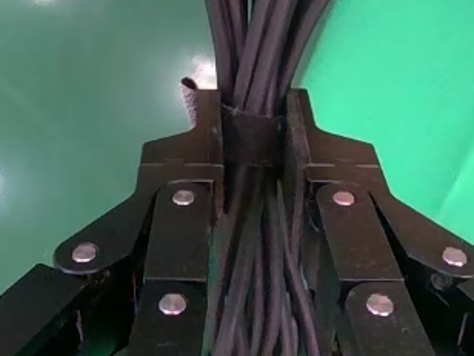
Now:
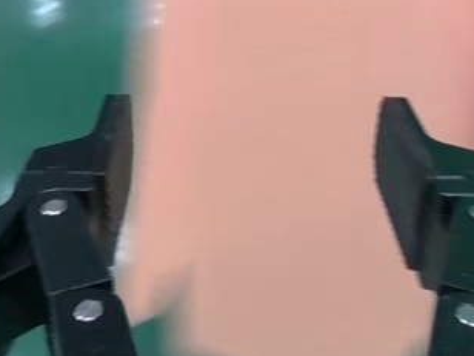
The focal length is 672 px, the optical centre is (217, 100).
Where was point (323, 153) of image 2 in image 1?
out of view
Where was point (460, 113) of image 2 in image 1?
out of view
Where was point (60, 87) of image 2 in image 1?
out of view
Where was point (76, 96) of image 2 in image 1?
out of view
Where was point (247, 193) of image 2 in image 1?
out of view
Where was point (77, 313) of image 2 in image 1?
on the gripper
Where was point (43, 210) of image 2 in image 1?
on the gripper
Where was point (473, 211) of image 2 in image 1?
on the gripper
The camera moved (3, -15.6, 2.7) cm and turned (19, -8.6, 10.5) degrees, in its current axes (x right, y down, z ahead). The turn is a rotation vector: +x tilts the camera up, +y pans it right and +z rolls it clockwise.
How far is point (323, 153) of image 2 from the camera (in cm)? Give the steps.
In image 1: out of view, so can't triangulate
Depth ≈ 37.7 cm
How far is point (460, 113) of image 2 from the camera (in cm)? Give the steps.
In image 1: out of view, so can't triangulate
Depth ≈ 32.3 cm
